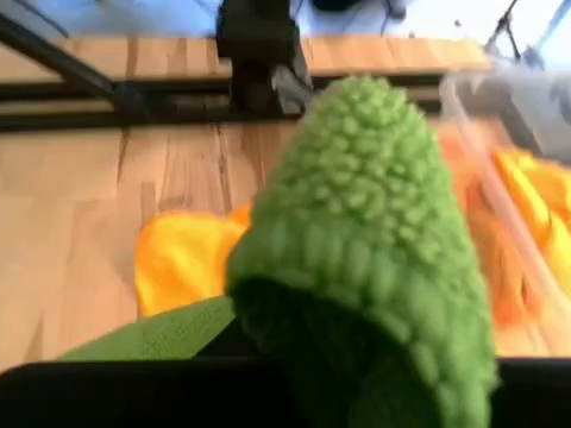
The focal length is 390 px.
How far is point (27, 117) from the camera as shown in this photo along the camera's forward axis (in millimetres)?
470

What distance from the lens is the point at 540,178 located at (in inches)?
13.74

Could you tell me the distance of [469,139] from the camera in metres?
0.346

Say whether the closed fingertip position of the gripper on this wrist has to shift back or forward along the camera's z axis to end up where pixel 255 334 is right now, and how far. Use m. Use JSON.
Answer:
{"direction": "back", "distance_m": 0.045}

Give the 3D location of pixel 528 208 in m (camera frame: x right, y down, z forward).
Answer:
(0.200, -0.004, 0.322)

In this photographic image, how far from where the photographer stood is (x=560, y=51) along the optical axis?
2302 mm

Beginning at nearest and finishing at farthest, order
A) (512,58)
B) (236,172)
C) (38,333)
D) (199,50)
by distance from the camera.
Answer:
(38,333), (236,172), (199,50), (512,58)

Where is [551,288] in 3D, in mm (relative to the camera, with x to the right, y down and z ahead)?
(186, 52, 274)

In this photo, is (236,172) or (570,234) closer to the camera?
(570,234)

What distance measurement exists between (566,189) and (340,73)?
1.114 feet

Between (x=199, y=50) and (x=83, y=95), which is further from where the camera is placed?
(x=199, y=50)

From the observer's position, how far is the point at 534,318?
0.324 meters

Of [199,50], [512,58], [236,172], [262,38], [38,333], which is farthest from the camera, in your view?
[512,58]

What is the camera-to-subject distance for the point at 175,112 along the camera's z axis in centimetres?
49.7

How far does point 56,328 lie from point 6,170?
211 mm

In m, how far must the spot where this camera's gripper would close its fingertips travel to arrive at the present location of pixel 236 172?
0.380

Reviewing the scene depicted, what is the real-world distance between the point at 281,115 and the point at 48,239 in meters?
0.318

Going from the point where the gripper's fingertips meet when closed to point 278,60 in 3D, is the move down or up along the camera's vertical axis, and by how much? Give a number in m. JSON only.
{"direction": "up", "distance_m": 0.196}

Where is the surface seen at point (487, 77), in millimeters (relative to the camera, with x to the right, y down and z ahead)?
(202, -137, 391)

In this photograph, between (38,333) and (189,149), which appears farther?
(189,149)

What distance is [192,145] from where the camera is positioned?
1.610ft

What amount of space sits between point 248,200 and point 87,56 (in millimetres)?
336

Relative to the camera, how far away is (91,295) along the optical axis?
0.378 m

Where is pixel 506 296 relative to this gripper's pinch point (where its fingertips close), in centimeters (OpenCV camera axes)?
(18.6, 5.4, 23.3)

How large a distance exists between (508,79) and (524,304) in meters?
0.227

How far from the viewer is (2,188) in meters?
0.428
